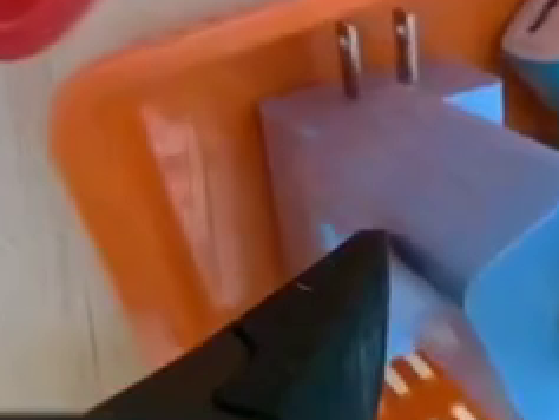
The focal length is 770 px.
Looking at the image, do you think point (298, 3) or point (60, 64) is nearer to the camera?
point (298, 3)

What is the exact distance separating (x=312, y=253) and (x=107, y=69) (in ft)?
0.231

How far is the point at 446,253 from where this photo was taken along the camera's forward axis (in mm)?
98

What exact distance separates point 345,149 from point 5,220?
6.6cm

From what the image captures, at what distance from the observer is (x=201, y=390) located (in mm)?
67

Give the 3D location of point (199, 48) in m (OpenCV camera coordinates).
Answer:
(-0.010, -0.020, 0.097)

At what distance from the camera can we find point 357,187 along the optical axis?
0.122 metres

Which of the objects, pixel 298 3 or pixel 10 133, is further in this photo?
pixel 10 133

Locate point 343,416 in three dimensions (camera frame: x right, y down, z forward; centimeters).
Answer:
(0.7, 2.1, 8.3)

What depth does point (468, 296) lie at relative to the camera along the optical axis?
0.093 metres

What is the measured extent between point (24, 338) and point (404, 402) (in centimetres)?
8.0

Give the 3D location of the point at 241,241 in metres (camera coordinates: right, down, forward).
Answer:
(-0.007, 0.007, 0.173)

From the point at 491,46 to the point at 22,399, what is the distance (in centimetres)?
12.6

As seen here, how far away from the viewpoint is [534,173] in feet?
0.336

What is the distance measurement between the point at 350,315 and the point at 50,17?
0.047 meters

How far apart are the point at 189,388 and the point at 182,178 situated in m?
0.098

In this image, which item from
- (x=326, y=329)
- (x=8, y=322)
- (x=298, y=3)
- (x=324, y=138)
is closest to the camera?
(x=326, y=329)

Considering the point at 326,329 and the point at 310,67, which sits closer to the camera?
the point at 326,329

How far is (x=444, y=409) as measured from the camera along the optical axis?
17.3 cm

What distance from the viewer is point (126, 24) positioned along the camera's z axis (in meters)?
0.150

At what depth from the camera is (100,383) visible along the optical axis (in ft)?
0.576

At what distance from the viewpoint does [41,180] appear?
0.511ft

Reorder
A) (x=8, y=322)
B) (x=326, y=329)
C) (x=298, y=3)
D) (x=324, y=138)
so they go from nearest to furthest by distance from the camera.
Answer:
(x=326, y=329), (x=298, y=3), (x=324, y=138), (x=8, y=322)
